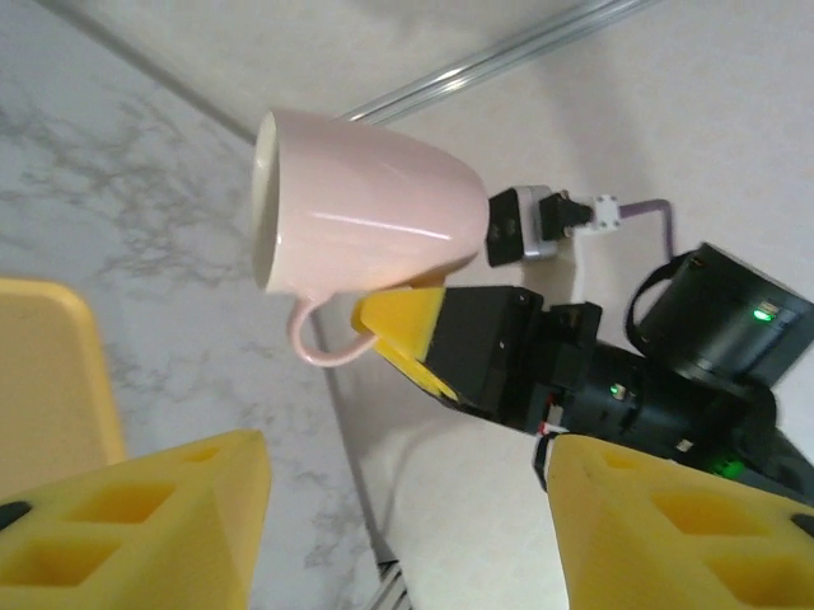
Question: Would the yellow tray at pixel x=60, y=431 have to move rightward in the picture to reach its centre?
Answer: yes

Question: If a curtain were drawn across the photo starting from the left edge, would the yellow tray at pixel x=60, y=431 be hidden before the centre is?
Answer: yes

